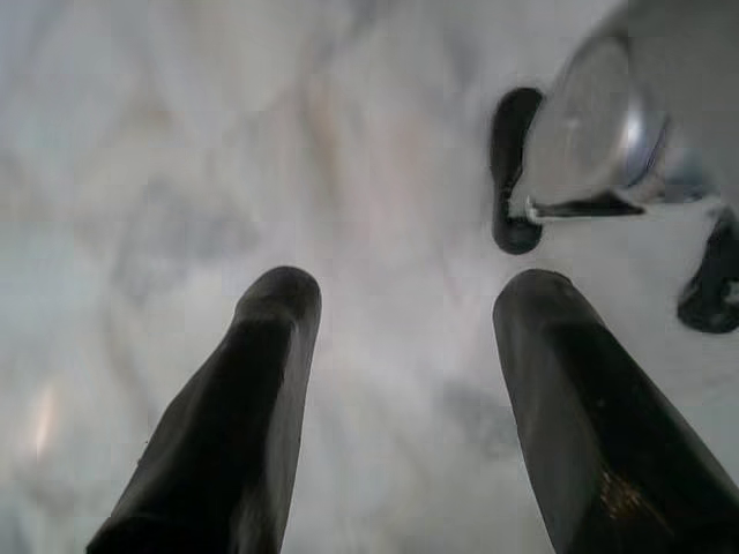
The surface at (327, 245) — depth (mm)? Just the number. 623
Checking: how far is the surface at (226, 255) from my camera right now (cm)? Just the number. 65.0
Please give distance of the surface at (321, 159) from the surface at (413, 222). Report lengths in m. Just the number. 0.143
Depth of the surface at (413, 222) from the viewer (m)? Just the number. 0.596
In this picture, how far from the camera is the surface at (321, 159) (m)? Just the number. 0.595
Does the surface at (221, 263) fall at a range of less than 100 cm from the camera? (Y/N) Y
